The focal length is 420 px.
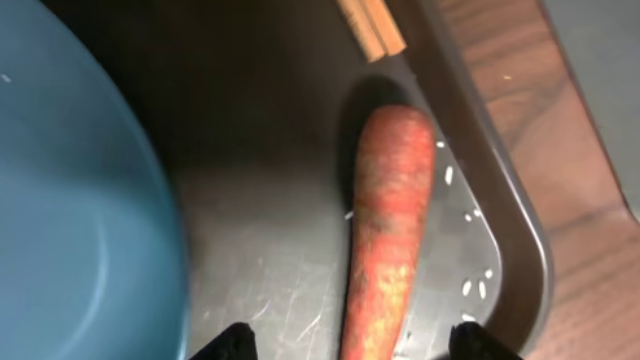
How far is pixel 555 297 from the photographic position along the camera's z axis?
0.579 feet

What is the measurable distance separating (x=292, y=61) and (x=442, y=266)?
10.1 centimetres

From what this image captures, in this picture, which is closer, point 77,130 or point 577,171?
point 77,130

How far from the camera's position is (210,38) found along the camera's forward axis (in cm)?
15.7

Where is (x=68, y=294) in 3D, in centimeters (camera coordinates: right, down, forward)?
(-9.3, 4.3, 16.0)

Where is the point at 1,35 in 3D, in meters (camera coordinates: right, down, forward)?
(-0.102, -0.046, 0.143)

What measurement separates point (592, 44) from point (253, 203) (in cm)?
14.0

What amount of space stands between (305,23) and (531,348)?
15.6 centimetres

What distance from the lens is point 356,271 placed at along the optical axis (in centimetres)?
15.1

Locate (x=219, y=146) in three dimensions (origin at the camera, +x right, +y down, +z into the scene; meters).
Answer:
(-0.037, -0.012, 0.161)

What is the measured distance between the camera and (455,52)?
148 millimetres

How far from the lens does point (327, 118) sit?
0.161 meters

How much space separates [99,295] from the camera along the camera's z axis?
0.527 ft

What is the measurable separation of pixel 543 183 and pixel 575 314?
63 millimetres

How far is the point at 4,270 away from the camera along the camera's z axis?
157 millimetres

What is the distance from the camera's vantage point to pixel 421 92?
0.162 metres

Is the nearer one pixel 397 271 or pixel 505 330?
pixel 397 271

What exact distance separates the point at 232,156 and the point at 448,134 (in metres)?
0.084

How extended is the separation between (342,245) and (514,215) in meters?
0.068

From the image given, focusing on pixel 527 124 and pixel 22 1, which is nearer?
pixel 22 1

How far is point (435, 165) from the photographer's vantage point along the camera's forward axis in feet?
0.541
